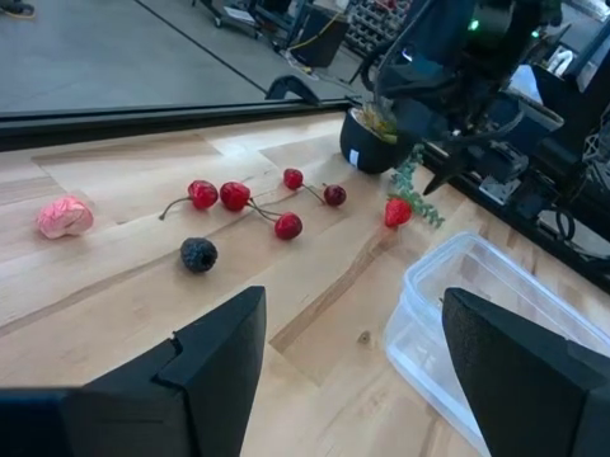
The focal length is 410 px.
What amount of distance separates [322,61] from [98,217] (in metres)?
3.611

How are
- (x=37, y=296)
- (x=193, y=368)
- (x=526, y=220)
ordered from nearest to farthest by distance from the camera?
(x=193, y=368) → (x=37, y=296) → (x=526, y=220)

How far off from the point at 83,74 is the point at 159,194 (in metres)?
2.017

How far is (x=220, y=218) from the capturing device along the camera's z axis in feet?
1.148

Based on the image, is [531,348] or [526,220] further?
[526,220]

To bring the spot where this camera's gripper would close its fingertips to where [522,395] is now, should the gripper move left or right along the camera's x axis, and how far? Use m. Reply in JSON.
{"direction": "right", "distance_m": 0.024}

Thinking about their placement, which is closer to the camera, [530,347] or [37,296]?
[530,347]

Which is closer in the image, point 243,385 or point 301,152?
point 243,385

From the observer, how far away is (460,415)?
0.281 m

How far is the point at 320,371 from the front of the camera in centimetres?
27.1

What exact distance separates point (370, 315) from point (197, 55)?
284.5 cm

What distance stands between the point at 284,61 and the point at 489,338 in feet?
12.138

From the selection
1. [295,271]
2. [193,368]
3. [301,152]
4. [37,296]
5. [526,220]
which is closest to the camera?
[193,368]

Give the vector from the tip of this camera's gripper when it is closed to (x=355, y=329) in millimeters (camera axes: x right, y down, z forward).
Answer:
(25, 58, 208)

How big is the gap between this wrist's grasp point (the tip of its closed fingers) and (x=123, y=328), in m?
0.177

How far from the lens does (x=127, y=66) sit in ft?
7.312

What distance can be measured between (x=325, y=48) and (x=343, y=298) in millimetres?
3554

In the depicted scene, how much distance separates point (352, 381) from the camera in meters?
0.276

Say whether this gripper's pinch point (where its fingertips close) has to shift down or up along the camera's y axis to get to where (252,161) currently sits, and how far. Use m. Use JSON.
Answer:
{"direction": "up", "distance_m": 0.093}

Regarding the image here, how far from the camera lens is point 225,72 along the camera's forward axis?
2.757 metres

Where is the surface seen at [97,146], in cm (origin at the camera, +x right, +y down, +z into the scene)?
(-17.6, -6.9, 35.3)

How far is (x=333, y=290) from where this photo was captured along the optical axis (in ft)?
1.119

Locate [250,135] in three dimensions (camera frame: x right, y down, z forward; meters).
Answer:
(-0.065, -0.113, 0.502)

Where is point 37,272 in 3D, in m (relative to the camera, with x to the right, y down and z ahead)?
(-0.155, 0.025, 0.241)

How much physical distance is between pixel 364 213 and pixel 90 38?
246.0 centimetres

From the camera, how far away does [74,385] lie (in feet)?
0.665

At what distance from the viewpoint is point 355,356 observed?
295 millimetres
